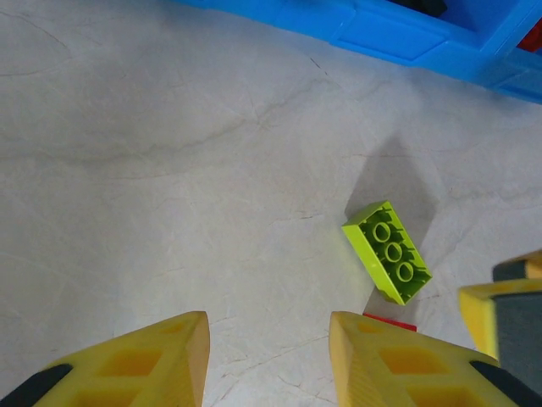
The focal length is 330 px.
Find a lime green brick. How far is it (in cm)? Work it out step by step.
Pixel: (375, 232)
Edges: (362, 210), (413, 295)
Size in pixels = √((413 - 362)² + (295 - 210)²) = 99 px
Real size ≈ 6.6 cm
Distance from the camera = focal length × real size / size in pixels = 330 × 6.6 / 99 = 22.0 cm
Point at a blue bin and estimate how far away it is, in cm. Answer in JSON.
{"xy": [469, 44], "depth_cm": 22.2}
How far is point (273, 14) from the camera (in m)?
0.19
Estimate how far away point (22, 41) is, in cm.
18.1
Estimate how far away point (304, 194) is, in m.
0.23
